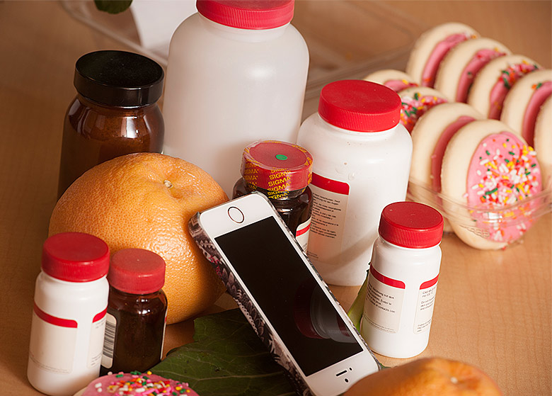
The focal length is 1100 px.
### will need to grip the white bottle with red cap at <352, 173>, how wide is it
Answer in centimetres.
The width of the white bottle with red cap at <352, 173> is 5.9 cm.

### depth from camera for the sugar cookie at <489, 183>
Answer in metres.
The camera sees the sugar cookie at <489, 183> at a depth of 0.746 m.

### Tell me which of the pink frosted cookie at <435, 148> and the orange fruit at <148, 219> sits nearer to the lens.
In the depth comparison of the pink frosted cookie at <435, 148> and the orange fruit at <148, 219>, the closer one is the orange fruit.

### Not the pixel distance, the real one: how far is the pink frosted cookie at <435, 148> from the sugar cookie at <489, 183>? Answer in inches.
The distance separating the pink frosted cookie at <435, 148> and the sugar cookie at <489, 183> is roughly 1.7 in.

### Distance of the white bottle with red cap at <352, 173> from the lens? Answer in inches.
The distance from the camera to the white bottle with red cap at <352, 173> is 26.4 in.

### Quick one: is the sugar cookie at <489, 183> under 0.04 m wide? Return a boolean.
False

